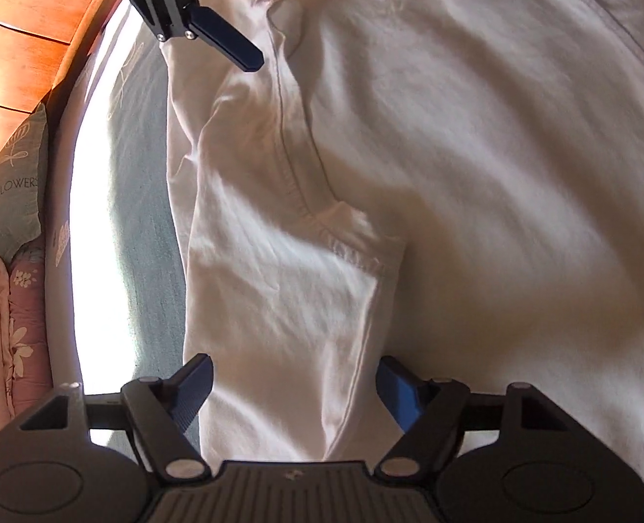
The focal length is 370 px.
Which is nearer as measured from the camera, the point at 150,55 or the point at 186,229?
the point at 186,229

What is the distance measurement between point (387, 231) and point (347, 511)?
0.135 metres

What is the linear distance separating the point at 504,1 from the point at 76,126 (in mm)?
818

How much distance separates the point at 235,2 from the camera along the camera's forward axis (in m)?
0.263

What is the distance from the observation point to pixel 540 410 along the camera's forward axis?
0.077 metres

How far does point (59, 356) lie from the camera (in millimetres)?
569

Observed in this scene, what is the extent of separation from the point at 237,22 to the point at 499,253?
0.909ft

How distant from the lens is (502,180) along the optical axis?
0.448 feet

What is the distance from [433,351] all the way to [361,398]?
1.46 inches

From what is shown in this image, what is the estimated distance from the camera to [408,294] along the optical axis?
16.1 centimetres

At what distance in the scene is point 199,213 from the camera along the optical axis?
8.85 inches

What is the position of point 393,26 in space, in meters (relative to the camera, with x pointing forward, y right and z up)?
(0.173, 0.043, 0.132)

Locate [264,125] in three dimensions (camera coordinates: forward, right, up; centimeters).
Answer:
(22.2, -3.6, 8.8)

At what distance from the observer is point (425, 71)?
160 mm

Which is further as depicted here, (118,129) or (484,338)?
(118,129)

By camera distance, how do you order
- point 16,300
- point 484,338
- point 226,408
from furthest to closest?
point 16,300, point 226,408, point 484,338

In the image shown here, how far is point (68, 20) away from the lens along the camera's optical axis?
592 mm

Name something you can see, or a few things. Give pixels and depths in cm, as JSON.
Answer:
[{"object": "pillow", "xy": [14, 199], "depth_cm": 64.3}]
